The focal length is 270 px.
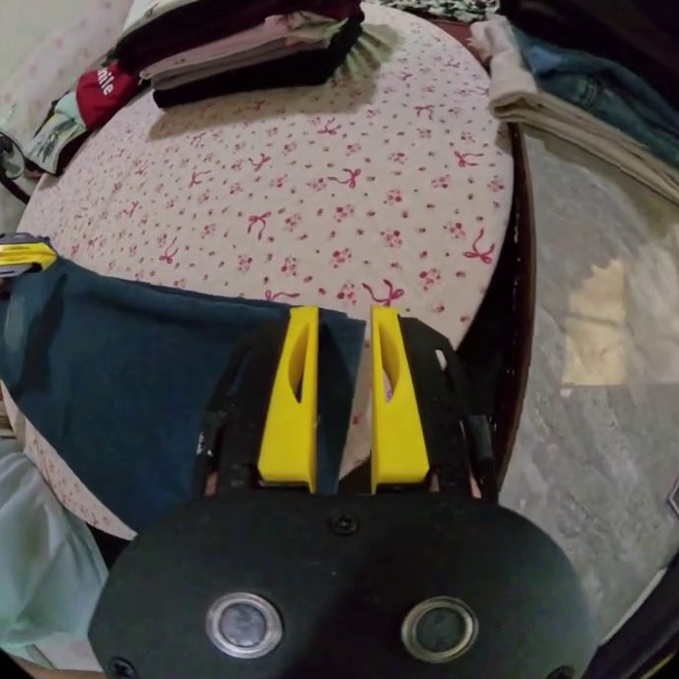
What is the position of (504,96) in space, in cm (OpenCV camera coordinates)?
(15.2, -21.5, 15.8)

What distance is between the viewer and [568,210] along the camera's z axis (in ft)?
0.546

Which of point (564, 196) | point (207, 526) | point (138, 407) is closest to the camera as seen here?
point (207, 526)

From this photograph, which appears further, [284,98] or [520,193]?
[284,98]

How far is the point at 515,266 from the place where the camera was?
0.664 ft

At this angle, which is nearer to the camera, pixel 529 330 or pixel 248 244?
pixel 529 330

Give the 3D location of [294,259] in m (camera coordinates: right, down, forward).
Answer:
(-0.041, -0.070, 0.234)

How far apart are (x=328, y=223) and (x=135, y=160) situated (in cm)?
40.1

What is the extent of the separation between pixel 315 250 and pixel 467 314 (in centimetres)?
13.9

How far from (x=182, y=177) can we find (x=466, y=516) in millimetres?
416

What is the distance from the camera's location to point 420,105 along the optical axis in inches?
9.49

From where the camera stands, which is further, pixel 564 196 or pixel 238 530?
pixel 564 196

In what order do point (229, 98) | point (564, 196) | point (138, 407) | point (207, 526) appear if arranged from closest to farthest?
point (207, 526), point (564, 196), point (138, 407), point (229, 98)

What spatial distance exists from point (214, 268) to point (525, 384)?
11.20 inches

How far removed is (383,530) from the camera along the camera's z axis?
47 mm

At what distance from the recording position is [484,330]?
20.0cm

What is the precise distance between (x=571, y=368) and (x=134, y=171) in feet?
1.986

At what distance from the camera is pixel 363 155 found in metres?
0.241

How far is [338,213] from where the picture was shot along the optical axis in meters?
0.234

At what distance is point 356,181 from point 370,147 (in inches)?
1.99

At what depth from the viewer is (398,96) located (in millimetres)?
248

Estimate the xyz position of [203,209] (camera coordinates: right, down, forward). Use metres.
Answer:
(-0.155, -0.144, 0.267)

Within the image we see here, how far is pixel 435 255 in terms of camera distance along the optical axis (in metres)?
0.212
